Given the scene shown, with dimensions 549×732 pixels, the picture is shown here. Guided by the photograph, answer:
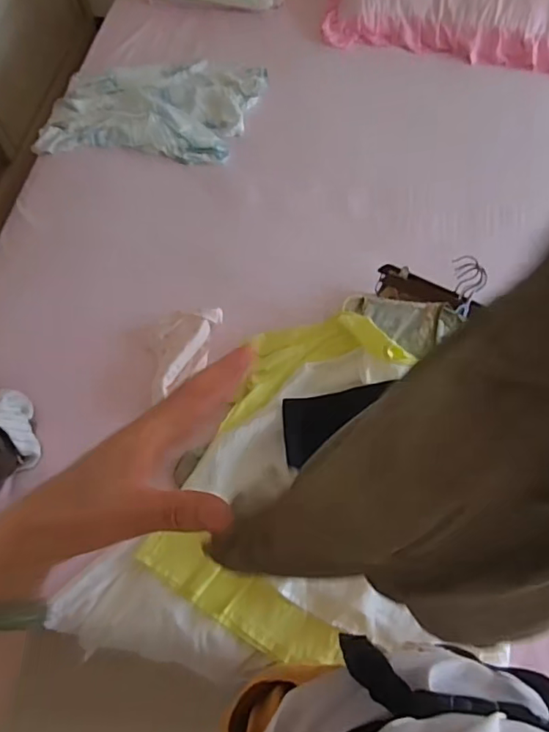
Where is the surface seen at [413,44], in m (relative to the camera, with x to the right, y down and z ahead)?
(0.378, -0.872, 1.436)

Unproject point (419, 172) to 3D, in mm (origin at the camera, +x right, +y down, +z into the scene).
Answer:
(346, -460, 1249)

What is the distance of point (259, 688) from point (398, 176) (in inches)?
43.78

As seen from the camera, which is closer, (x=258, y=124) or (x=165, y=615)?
(x=165, y=615)

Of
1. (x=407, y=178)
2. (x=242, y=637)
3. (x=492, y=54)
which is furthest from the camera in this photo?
(x=492, y=54)

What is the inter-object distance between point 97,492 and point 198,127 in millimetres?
1238

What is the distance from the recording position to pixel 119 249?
51.97 inches

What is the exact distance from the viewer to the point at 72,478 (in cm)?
27.7

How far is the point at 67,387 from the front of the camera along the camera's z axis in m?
1.265

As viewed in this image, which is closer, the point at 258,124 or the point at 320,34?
the point at 258,124

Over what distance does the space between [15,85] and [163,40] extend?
662 mm

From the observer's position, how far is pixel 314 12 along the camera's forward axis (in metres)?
1.518

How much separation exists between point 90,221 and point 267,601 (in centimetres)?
97.5

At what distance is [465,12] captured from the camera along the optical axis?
138.1cm

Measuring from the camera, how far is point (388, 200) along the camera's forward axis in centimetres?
123.6

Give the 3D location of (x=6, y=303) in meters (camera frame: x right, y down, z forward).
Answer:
(-0.622, -0.143, 1.220)

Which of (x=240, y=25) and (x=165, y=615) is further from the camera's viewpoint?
(x=240, y=25)

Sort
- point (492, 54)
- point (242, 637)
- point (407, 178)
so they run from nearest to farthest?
point (242, 637)
point (407, 178)
point (492, 54)

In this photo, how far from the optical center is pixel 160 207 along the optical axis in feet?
4.332

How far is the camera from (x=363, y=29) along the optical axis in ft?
4.762

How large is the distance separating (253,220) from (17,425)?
72.1cm

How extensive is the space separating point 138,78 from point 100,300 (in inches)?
24.31

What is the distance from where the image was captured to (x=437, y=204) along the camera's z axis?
122.9cm
